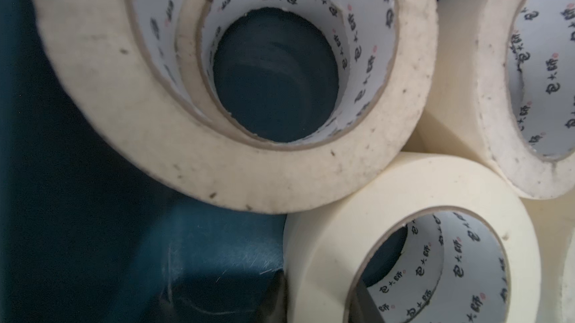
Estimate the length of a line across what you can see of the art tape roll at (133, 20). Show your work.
Physical span ~ 10.7 cm
Opposite edges: (64, 86), (429, 86)
Apparent span = 429 - 64 = 365 px
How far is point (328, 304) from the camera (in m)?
0.074
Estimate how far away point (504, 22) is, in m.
0.092
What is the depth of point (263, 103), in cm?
13.7
